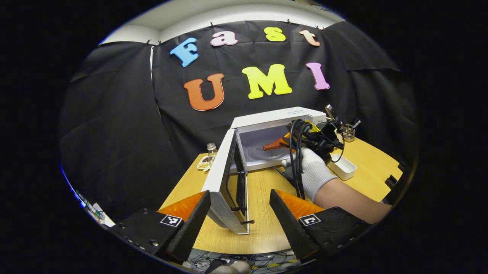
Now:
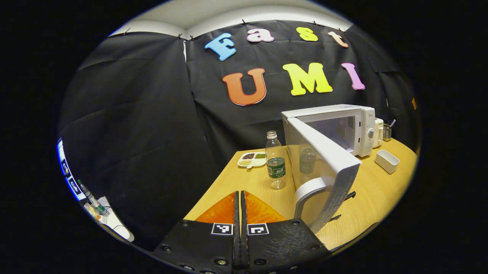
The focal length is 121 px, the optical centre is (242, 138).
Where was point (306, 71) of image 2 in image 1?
[266, 74]
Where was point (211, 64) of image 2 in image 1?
[174, 71]
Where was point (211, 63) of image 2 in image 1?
[175, 70]
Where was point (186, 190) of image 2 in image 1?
[159, 191]
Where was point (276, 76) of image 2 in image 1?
[235, 80]
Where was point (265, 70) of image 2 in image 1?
[224, 75]
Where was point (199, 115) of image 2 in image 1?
[164, 121]
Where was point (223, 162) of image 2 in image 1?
[187, 165]
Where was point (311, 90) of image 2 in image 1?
[269, 93]
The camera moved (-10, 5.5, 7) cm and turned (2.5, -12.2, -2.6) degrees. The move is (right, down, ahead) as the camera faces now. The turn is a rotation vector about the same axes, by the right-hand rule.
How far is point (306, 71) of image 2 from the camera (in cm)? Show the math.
In image 1: (266, 74)
Lens distortion: too large to triangulate
Depth ≈ 64.9 cm
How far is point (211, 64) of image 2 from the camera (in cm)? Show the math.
In image 1: (174, 71)
Lens distortion: too large to triangulate
Depth ≈ 72.9 cm
